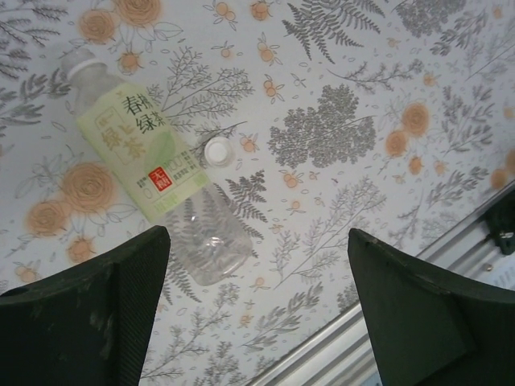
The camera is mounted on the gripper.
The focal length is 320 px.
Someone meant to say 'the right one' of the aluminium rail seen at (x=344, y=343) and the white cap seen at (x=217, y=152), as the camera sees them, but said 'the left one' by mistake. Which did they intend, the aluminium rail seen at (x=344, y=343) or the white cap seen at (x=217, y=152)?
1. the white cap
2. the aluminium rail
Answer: 2
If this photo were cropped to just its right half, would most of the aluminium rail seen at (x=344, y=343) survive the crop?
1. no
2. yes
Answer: 2
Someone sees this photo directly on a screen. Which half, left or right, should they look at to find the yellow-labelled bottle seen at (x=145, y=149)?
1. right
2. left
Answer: 2
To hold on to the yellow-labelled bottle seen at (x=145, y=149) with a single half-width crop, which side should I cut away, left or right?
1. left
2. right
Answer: 2
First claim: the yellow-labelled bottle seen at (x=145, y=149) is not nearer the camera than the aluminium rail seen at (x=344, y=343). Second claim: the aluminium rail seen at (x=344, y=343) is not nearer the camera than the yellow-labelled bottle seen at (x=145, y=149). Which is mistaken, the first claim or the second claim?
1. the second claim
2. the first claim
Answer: 2
